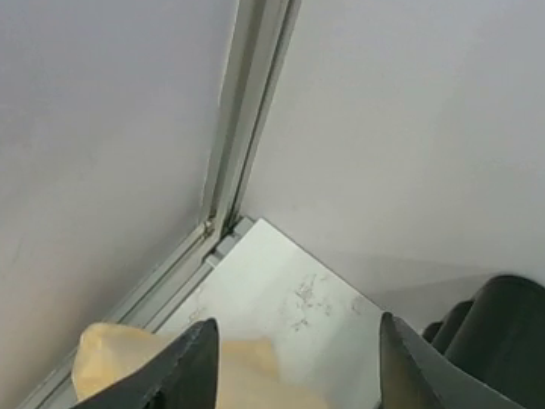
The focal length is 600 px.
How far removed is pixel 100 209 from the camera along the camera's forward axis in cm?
42.2

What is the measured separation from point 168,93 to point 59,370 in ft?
0.967

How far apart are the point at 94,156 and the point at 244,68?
138 mm

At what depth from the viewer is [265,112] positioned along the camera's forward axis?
19.74 inches

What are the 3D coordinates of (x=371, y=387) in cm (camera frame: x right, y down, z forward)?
(9.7, 17.9, 56.3)

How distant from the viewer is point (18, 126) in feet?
0.941

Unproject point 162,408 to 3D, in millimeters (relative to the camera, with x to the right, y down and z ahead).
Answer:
(-17, 31, 90)

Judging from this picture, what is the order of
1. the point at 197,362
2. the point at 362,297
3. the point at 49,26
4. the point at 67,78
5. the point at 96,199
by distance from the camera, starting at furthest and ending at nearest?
the point at 362,297, the point at 96,199, the point at 67,78, the point at 49,26, the point at 197,362

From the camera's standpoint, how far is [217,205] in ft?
2.030

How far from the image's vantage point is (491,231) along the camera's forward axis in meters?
0.437

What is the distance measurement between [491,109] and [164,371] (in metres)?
0.319

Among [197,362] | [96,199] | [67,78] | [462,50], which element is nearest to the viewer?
[197,362]

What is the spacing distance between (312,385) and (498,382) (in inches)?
8.15

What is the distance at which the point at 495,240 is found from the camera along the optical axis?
17.29 inches

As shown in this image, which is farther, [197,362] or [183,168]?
[183,168]

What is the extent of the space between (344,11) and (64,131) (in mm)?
190

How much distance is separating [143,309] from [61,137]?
0.972 feet

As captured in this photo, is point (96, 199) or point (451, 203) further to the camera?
point (451, 203)

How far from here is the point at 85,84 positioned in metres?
0.311

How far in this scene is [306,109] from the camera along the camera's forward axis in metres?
0.474

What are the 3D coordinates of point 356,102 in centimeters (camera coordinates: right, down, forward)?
(6.1, -7.3, 43.6)

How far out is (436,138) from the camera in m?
0.412

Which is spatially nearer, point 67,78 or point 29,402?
point 67,78
